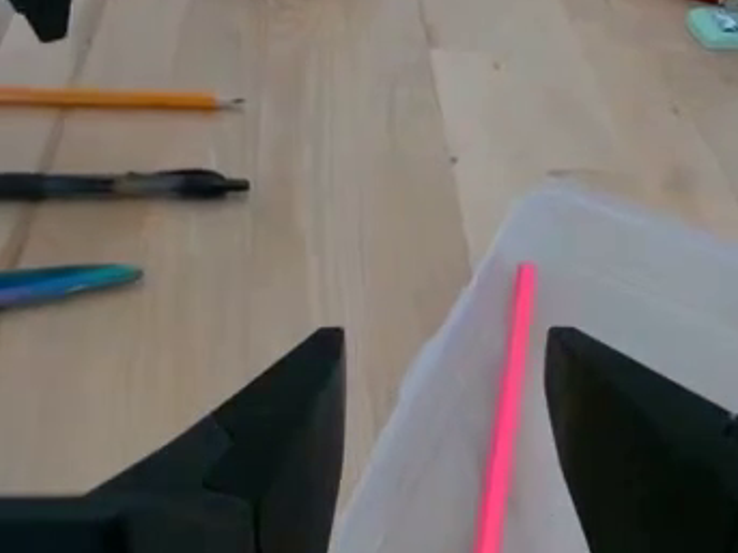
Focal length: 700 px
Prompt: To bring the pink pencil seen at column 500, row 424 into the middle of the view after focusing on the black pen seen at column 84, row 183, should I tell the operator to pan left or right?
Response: right

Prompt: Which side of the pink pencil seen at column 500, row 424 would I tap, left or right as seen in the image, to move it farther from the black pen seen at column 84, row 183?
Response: left

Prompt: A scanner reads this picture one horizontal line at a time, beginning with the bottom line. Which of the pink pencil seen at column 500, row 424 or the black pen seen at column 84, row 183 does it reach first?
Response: the pink pencil

